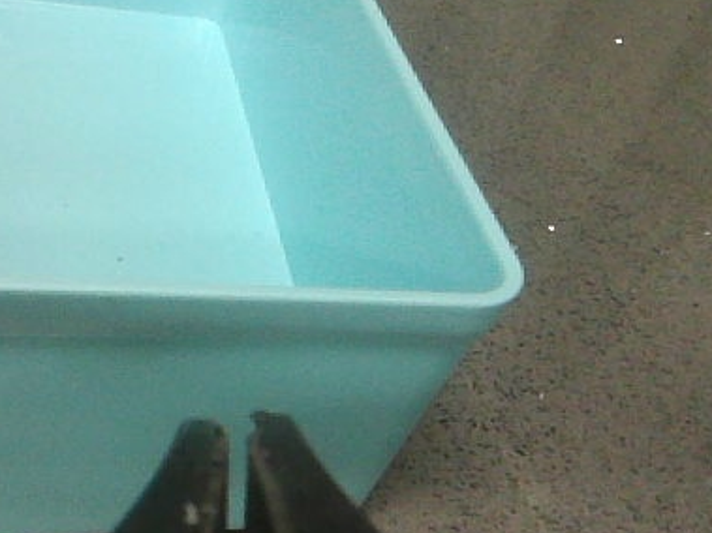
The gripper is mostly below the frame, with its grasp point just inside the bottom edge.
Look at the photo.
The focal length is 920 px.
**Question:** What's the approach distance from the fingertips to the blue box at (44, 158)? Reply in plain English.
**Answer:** The fingertips would draw even with the blue box after a forward move of 25.5 cm.

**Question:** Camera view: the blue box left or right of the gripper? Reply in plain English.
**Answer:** For alignment with the blue box, the direction of travel is left.

